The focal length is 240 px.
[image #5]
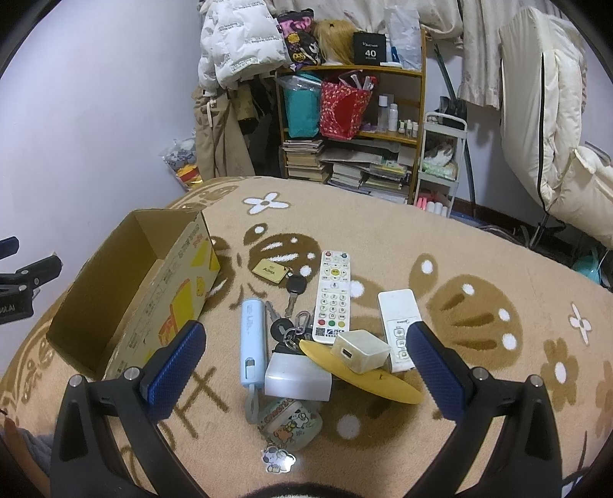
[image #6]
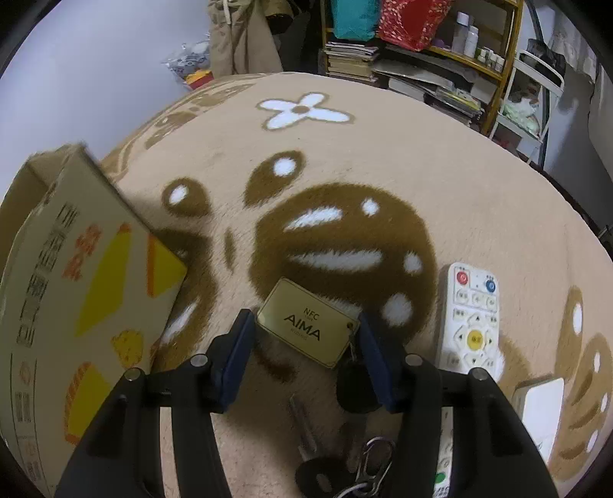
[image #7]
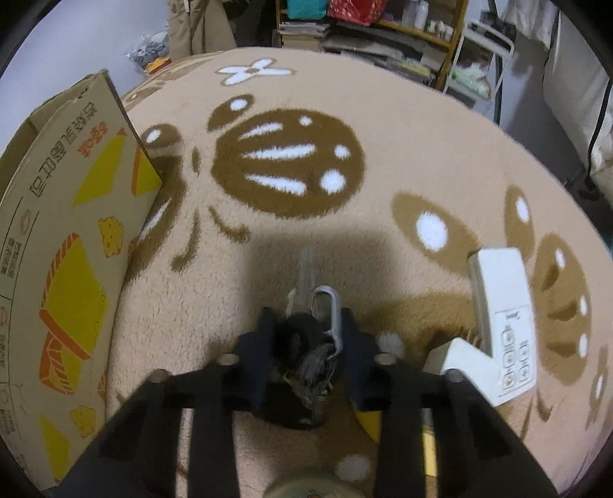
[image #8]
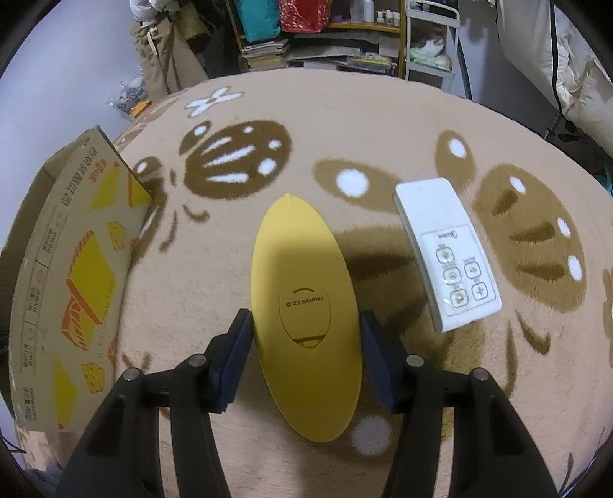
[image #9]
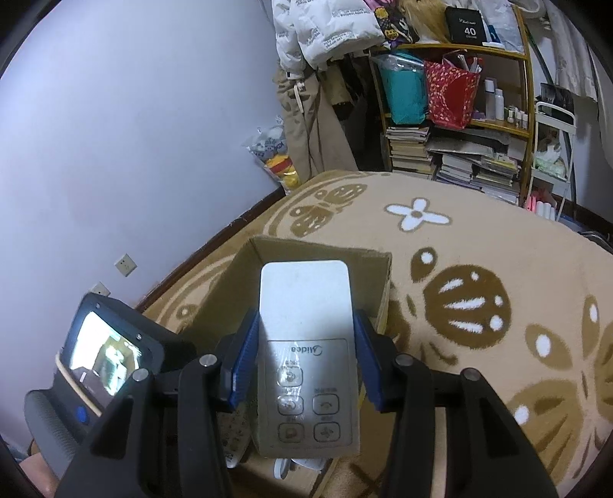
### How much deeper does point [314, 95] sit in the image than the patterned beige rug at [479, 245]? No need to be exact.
Around 23 inches

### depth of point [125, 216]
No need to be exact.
Around 32 inches

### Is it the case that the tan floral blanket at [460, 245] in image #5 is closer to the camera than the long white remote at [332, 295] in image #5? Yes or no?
No

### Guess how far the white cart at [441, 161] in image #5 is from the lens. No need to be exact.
Around 34 inches

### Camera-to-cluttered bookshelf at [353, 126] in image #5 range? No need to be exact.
Around 35 inches

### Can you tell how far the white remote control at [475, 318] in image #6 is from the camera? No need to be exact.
Around 4 inches

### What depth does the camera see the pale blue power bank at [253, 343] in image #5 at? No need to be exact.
Around 9 inches

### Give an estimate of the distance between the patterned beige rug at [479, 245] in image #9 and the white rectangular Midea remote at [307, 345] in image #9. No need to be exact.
Around 12 inches

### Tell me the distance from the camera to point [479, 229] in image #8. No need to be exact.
Around 6 inches

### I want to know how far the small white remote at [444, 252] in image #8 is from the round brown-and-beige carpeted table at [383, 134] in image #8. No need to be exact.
Around 5 inches

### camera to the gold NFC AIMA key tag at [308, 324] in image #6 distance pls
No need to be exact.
Around 5 inches

